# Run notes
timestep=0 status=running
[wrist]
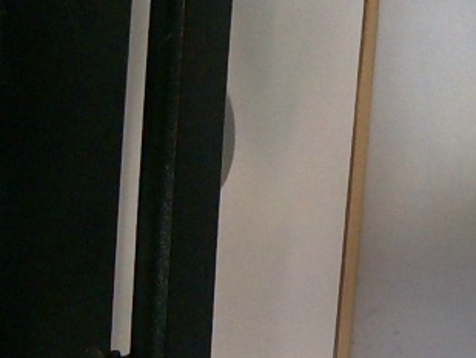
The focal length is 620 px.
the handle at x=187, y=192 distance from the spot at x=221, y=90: 18 mm
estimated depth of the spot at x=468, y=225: 220 mm
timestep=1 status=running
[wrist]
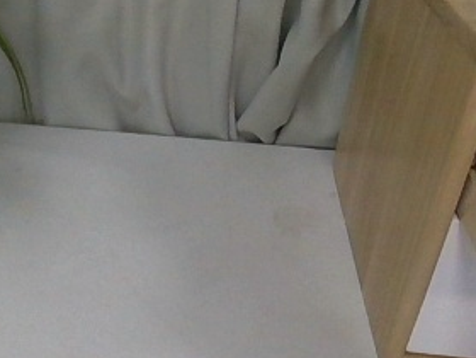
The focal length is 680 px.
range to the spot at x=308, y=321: 456 mm
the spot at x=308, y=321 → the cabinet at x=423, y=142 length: 142 mm
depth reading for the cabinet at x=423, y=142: 393 mm
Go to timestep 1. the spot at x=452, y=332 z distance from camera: 408 mm
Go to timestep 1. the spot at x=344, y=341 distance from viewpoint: 443 mm
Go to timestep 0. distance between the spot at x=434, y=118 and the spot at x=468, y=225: 44 mm
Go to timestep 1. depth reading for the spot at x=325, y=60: 612 mm
